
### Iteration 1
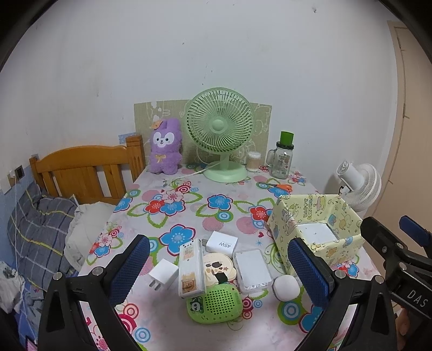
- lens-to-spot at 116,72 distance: 49.0 cm.

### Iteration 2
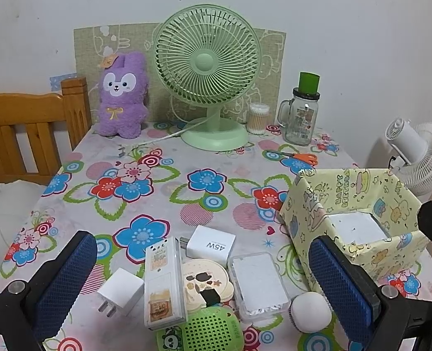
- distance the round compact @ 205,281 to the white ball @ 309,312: 13.2 cm.
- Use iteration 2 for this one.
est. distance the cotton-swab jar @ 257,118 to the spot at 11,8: 82.0 cm.
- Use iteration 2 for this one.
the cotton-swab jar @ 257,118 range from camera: 66.7 cm.

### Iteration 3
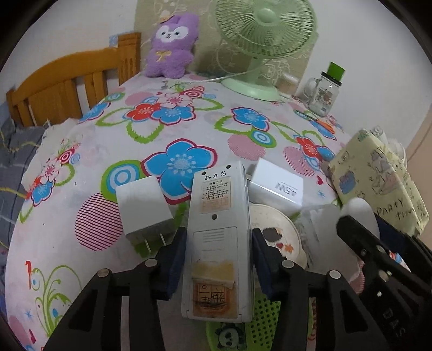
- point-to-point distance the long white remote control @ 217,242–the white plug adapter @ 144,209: 5.9 cm.
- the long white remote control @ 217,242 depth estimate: 10.0 cm.
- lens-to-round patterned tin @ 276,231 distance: 13.5 cm.

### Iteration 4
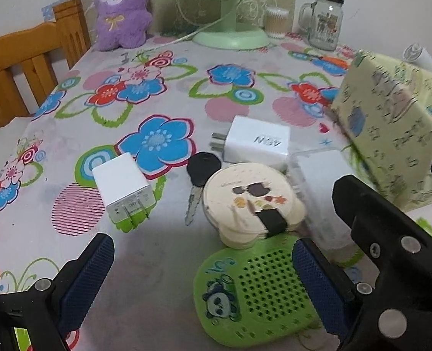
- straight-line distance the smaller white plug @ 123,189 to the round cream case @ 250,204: 9.7 cm.
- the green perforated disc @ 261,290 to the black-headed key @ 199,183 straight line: 10.2 cm.
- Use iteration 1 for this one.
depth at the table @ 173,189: 54.1 cm.
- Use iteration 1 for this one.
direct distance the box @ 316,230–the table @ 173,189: 45.3 cm.
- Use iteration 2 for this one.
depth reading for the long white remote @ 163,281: 26.4 cm.
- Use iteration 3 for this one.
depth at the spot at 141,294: 5.4 cm.
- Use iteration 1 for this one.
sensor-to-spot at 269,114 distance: 65.0 cm.
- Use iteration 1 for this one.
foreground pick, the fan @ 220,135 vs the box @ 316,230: The box.
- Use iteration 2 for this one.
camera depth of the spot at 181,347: 22.1 cm.
